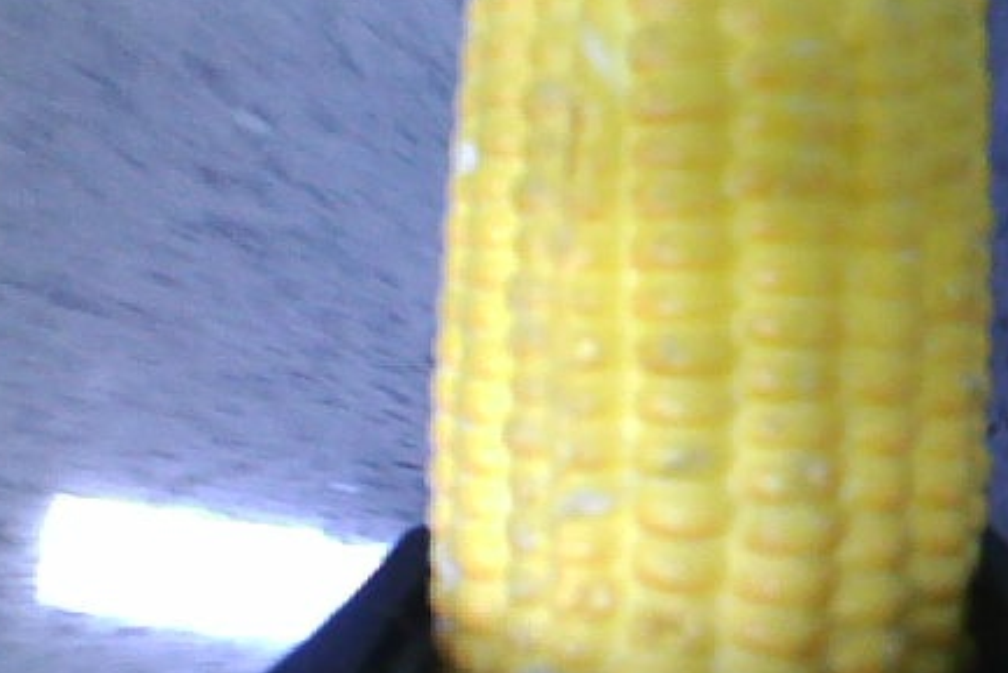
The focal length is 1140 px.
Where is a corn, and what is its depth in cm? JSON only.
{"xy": [711, 471], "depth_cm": 8.0}
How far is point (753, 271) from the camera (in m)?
0.08
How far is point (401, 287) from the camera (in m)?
0.19
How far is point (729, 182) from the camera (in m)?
0.08
